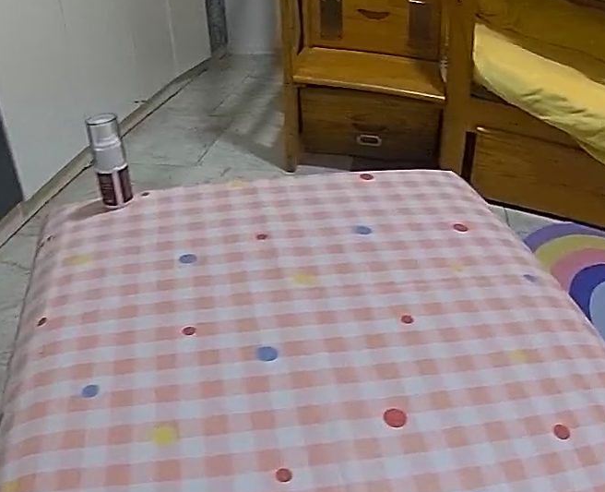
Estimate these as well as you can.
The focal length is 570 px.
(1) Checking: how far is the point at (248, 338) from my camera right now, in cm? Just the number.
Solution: 39.3
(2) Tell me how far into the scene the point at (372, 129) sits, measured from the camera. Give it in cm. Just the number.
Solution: 164.0
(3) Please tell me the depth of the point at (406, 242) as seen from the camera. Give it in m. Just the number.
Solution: 0.512
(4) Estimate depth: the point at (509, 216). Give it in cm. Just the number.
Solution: 147.7
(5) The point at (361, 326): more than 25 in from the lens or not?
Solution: nope
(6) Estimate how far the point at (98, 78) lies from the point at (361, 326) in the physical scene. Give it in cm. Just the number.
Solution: 155.3
